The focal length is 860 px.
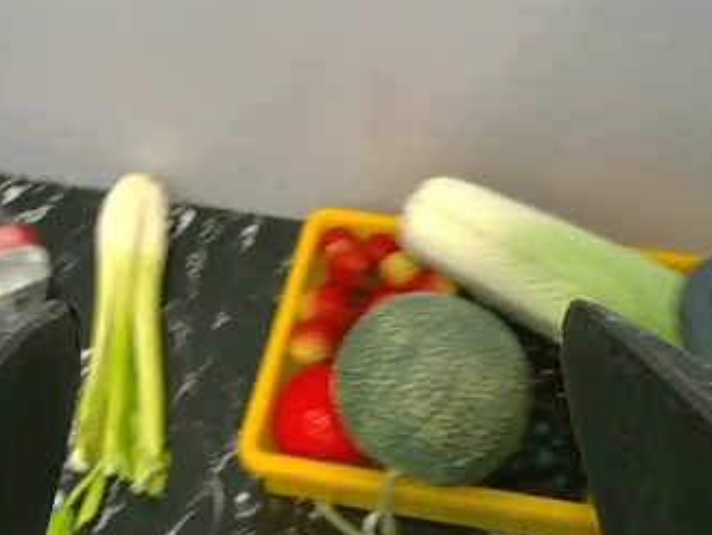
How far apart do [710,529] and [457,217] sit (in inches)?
20.49

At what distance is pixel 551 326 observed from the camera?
0.59 m

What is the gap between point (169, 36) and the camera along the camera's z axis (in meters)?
0.68

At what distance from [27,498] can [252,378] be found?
0.56 metres

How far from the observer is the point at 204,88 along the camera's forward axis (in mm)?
708

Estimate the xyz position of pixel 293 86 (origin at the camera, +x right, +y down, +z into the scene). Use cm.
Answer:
(-5.1, -14.8, 68.8)

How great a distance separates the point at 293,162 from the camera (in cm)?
75.2

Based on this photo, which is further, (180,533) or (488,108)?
(488,108)

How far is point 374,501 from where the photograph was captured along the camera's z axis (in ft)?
1.94

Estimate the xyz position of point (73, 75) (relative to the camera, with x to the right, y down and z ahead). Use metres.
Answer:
(-0.245, -0.167, 0.725)

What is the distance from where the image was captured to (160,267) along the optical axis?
73.7 cm

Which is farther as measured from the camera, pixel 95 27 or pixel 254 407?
pixel 95 27

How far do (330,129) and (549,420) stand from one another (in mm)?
292

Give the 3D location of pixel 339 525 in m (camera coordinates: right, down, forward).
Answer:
(-0.012, 0.176, 0.598)

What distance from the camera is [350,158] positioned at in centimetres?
73.7

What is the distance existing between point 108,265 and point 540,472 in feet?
1.27

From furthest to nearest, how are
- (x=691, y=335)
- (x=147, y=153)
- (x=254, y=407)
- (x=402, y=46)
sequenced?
(x=147, y=153), (x=402, y=46), (x=254, y=407), (x=691, y=335)

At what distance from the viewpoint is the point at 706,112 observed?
633mm

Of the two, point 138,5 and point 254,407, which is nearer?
point 254,407

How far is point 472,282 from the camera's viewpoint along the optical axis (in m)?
0.61

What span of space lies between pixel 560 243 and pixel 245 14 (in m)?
0.29

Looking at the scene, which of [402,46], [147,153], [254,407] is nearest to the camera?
[254,407]
